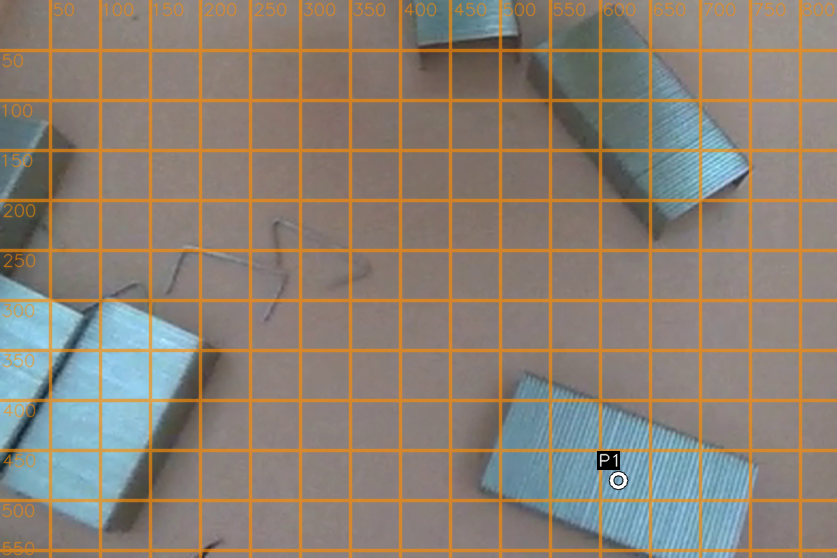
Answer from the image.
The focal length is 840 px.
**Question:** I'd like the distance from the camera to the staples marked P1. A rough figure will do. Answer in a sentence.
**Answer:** Relative to the camera, the staples marked P1 sits at a depth of 8 centimetres.

